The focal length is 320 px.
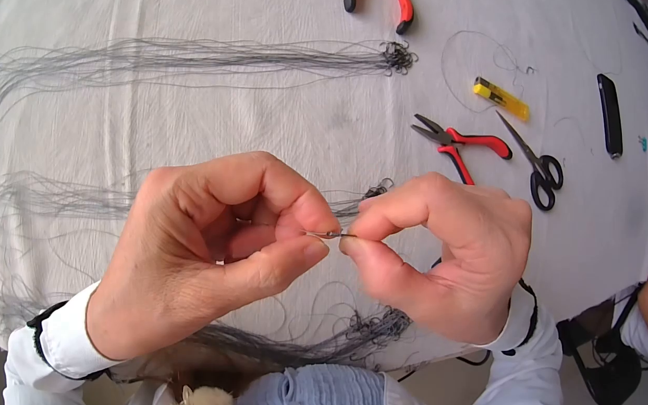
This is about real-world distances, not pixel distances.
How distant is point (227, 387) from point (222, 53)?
0.909ft

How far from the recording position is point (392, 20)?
0.910 feet

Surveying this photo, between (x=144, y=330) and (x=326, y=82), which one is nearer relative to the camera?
(x=144, y=330)

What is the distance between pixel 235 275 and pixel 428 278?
80 millimetres

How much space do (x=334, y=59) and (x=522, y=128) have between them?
9.27 inches

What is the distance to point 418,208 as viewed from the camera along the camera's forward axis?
0.112 metres

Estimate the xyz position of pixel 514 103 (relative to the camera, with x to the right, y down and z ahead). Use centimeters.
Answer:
(22.2, -11.1, 31.0)

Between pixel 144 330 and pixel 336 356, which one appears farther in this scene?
pixel 336 356

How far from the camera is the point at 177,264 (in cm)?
10.9

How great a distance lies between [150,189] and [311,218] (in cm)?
6.2

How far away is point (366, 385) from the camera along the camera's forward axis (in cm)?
23.0

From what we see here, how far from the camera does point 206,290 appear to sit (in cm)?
10.7

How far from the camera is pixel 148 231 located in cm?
10.2

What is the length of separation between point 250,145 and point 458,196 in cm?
18.8

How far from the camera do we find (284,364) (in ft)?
0.889

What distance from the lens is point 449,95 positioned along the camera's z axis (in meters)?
0.294

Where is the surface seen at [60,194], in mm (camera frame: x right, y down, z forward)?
(-238, -8, 219)

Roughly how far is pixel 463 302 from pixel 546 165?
0.985 ft

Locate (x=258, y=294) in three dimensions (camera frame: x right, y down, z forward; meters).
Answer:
(-0.024, 0.034, 0.112)

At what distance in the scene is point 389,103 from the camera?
27.9 centimetres
